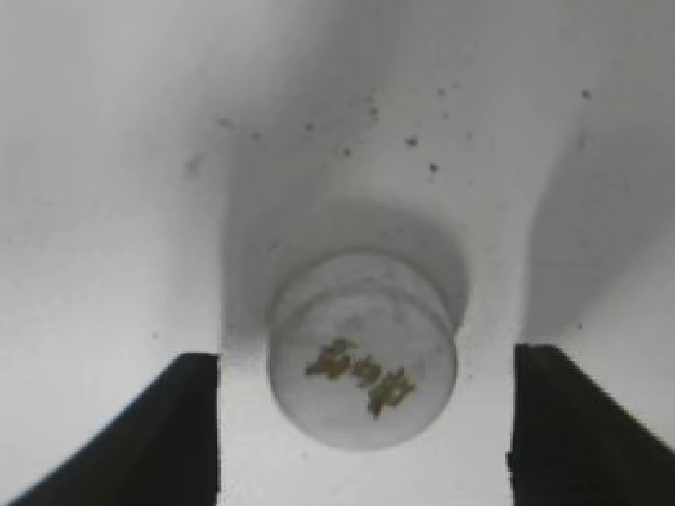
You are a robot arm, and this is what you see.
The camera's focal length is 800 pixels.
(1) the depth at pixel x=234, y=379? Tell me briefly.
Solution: I'd say 133 millimetres.
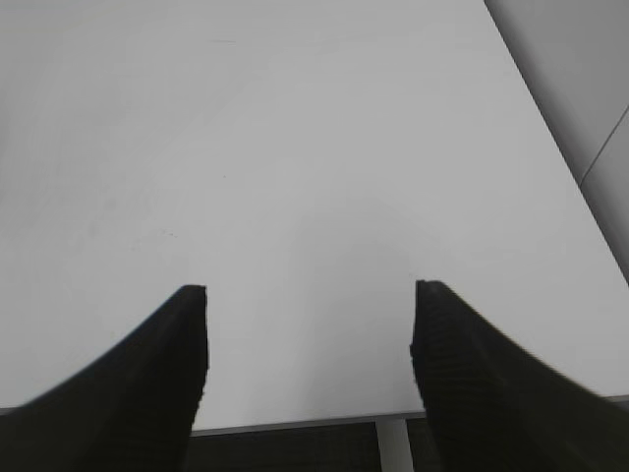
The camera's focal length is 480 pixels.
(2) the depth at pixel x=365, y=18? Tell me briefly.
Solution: I'd say 601 millimetres.
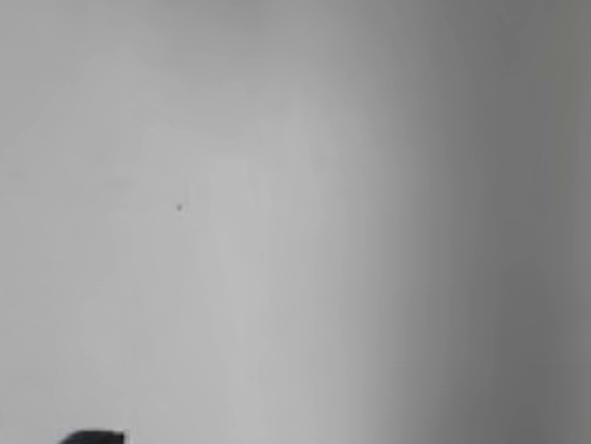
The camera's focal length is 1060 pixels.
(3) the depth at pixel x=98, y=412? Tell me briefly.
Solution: I'd say 250 millimetres.
